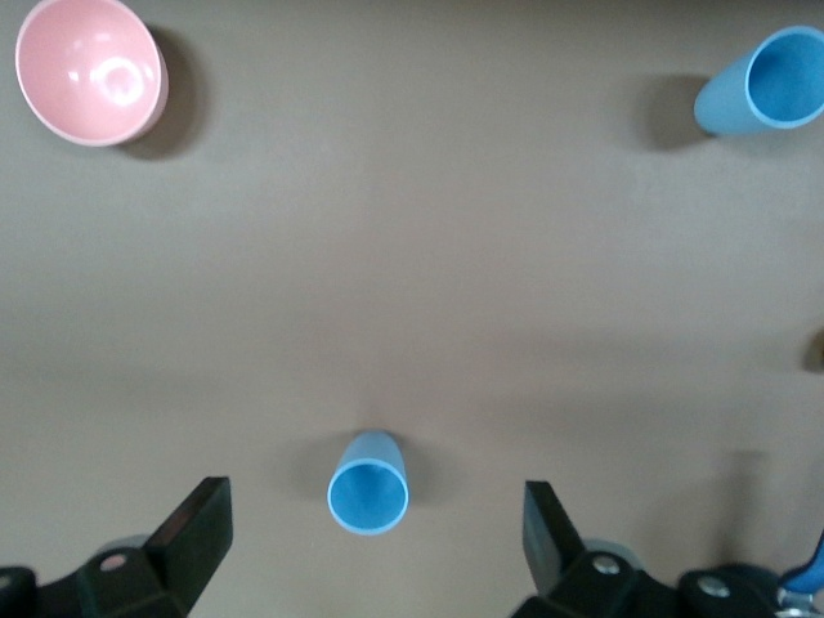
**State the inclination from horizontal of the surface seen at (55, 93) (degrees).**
about 54 degrees

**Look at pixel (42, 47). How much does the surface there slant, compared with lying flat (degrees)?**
about 56 degrees

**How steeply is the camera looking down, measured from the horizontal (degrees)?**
about 80 degrees

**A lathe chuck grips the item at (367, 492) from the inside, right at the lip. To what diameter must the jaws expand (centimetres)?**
about 7.1 centimetres

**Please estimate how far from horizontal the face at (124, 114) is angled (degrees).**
about 23 degrees

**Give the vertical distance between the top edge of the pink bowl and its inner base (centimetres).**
about 4.6 centimetres

